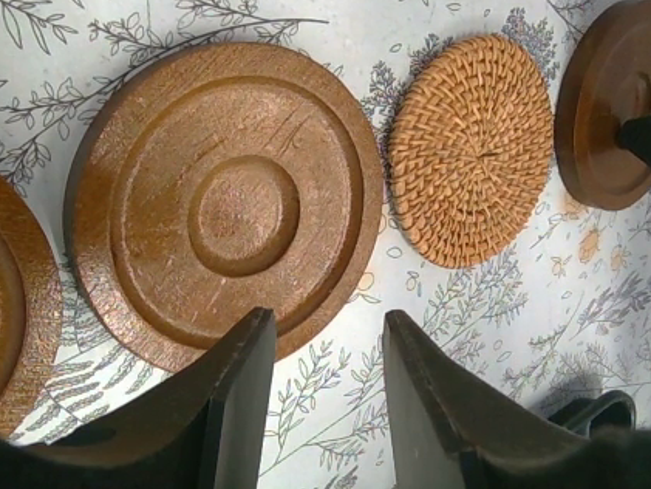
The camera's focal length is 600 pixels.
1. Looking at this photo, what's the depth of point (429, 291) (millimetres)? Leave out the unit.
270
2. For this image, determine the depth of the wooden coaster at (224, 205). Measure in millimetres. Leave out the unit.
193
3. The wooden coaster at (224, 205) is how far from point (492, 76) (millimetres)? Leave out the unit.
127
